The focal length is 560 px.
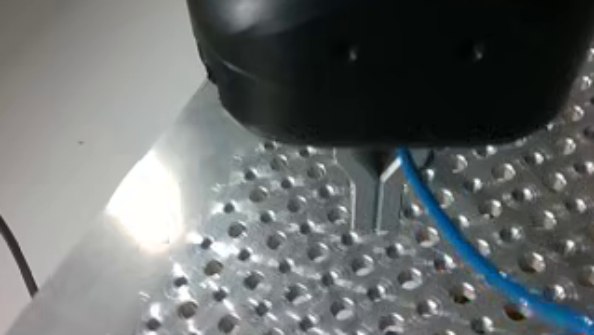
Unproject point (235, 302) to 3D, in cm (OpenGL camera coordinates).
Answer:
(-2.5, -5.4, -22.7)

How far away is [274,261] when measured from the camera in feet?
0.77

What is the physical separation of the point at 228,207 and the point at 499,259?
0.12 meters

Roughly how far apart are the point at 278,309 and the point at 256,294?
12 mm

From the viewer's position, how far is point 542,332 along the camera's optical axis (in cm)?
18.8

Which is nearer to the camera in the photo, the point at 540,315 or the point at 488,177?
the point at 540,315

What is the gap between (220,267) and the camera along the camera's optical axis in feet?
0.79

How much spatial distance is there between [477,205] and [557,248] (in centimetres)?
3.5

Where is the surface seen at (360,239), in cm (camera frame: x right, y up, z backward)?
(2.6, -3.0, -23.2)

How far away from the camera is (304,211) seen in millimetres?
249

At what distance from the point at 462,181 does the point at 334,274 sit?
6.8cm

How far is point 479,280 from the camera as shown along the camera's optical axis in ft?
0.68

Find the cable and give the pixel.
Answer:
[490,272]

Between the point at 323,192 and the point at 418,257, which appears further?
the point at 323,192

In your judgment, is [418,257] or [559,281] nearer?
[559,281]

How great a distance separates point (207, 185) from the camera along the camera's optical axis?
27.5 centimetres

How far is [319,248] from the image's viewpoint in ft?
0.77

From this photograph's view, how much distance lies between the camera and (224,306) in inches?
8.91
